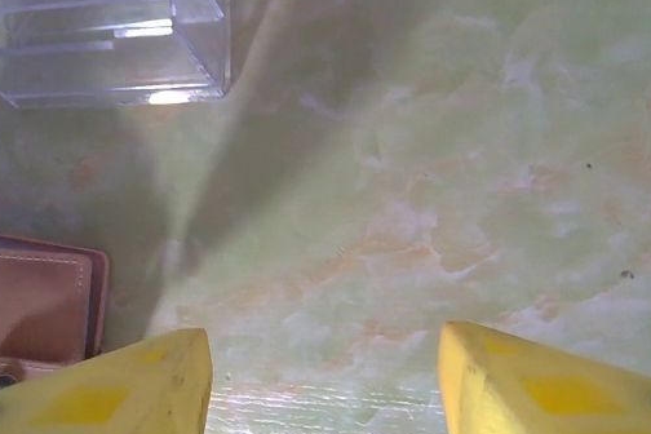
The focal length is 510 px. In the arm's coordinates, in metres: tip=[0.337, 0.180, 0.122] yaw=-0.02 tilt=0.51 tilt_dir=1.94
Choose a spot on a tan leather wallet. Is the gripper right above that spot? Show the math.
Tan leather wallet: pixel (14, 304)
Spot straight below the gripper: (381, 254)
Offset right in the image ~ -0.148 m
Offset up in the image ~ -0.017 m
Image right, in the arm's axes = (cos(yaw), sin(yaw)) = (cos(-0.02), sin(-0.02)) = (1.000, -0.020)
Image up, in the arm's axes = (-sin(yaw), cos(yaw)) = (0.020, 1.000)
Move = offset right * image right + offset up * image up = -0.148 * (1.000, -0.020) + (-0.017) * (0.020, 1.000) = (-0.148, -0.014) m
Goal = tip + move = (0.337, 0.180) + (-0.148, -0.014) = (0.189, 0.166) m
Distance to move = sqrt((-0.148)**2 + (-0.014)**2) = 0.149 m
Lined up (within 0.02 m)? 0.149 >= 0.02, so no
